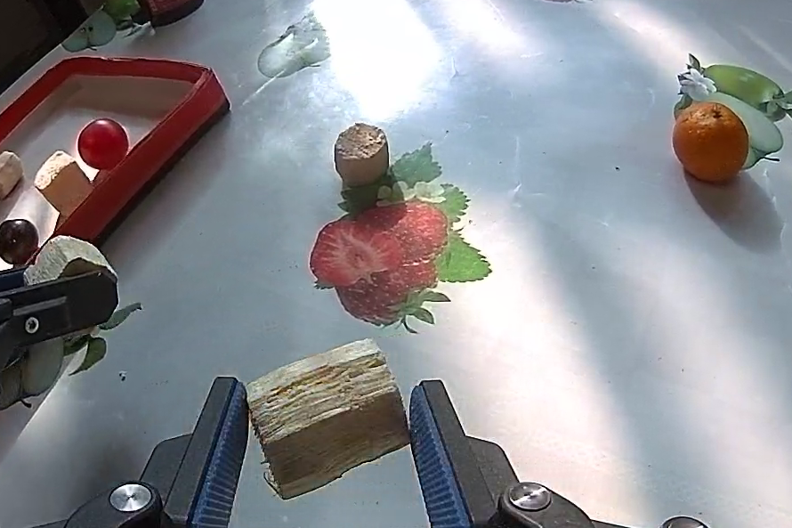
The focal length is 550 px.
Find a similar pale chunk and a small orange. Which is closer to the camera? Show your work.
Similar pale chunk: at (327, 412), depth ~ 11.3 cm
Small orange: at (708, 135), depth ~ 18.2 cm
Compare the depths: 11.3 < 18.2
Closer to the camera: similar pale chunk
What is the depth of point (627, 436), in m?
0.149
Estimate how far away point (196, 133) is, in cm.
31.2
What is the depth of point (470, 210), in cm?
22.6
